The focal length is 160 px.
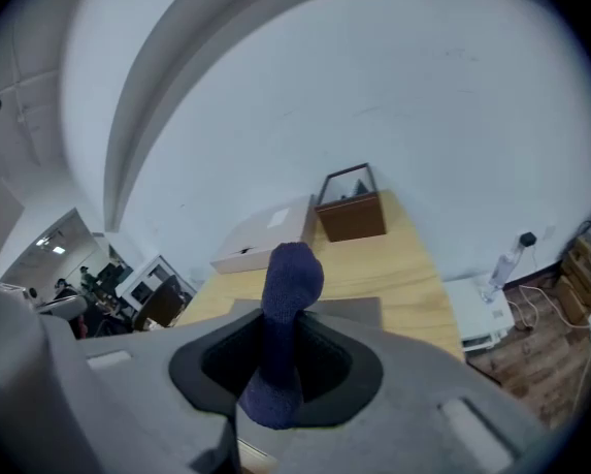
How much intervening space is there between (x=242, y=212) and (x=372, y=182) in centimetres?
50.6

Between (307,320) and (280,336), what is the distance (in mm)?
22

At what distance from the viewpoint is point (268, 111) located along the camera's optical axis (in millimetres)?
370

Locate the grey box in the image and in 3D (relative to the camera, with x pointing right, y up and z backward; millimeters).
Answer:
[358, 308], at (73, -82, -167)

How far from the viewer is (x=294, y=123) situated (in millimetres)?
381

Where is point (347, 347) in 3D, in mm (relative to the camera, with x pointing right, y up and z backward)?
(24, -50, -61)

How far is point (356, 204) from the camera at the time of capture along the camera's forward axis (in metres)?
0.283

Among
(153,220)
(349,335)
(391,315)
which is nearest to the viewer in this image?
(349,335)

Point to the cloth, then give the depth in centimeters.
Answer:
(291,279), 10.3 centimeters

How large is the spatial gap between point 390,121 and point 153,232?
5.445ft

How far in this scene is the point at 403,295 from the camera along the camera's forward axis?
0.196 metres

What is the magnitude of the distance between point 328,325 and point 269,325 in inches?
1.47

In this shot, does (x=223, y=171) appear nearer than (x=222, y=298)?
No

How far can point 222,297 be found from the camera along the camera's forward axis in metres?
0.375

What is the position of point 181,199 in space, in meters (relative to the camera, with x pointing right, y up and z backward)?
(-0.601, 0.197, -0.688)

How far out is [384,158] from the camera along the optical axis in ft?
1.241

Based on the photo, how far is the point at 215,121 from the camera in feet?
1.350

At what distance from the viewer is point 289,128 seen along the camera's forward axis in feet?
1.287

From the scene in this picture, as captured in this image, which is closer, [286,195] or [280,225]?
[280,225]
